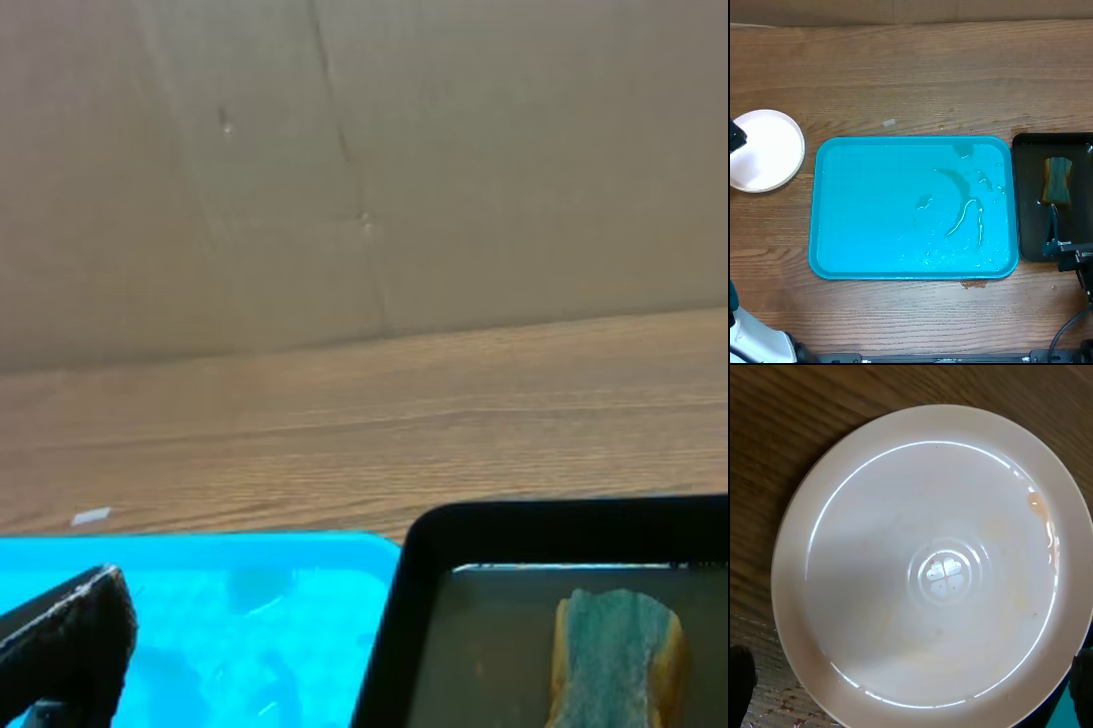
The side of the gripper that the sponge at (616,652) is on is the right.
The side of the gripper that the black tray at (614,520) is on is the right.
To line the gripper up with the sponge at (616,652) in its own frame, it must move 14 cm down.
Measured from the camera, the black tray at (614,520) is 32 cm away.
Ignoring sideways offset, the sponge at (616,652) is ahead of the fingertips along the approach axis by 12 cm.
